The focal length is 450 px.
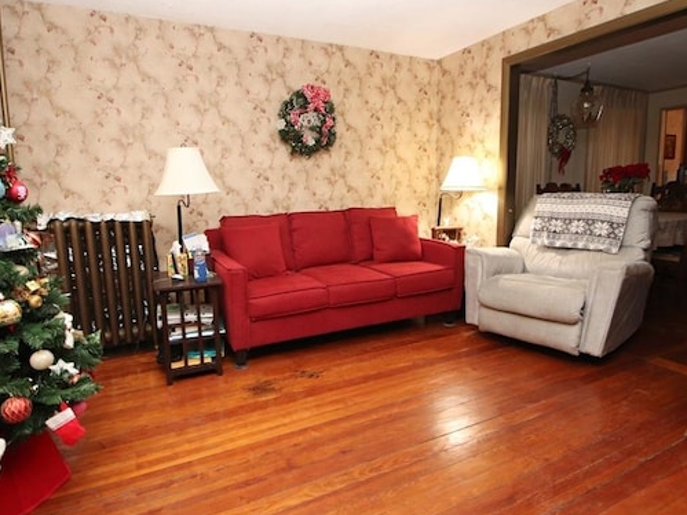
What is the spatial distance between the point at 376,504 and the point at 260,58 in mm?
3153

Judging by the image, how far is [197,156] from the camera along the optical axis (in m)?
2.64

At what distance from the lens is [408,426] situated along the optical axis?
205cm

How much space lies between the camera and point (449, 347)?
3.03 meters

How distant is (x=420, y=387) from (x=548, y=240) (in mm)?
1639

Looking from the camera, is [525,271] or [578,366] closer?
[578,366]

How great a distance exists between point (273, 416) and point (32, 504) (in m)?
0.98

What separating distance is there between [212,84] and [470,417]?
2830 millimetres

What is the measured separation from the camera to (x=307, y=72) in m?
3.66

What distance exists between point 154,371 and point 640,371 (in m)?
2.84

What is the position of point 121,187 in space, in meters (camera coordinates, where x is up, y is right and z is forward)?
(0.49, -1.56, 3.12)

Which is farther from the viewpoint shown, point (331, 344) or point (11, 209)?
point (331, 344)

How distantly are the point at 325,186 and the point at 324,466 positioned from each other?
2562 mm

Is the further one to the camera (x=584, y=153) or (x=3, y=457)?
(x=584, y=153)

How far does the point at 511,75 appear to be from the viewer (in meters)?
3.60

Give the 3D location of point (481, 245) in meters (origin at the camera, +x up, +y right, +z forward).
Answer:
(0.10, 1.20, 3.99)

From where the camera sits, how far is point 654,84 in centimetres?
568

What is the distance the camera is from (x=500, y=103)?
12.1 ft

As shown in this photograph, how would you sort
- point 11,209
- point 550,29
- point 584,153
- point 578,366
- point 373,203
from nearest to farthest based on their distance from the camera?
point 11,209 < point 578,366 < point 550,29 < point 373,203 < point 584,153

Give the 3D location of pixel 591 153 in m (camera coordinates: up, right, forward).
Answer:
(1.27, 3.02, 5.65)

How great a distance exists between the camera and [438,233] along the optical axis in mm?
4025

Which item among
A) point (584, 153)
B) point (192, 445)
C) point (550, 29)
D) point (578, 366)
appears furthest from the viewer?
point (584, 153)

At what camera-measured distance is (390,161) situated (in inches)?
163
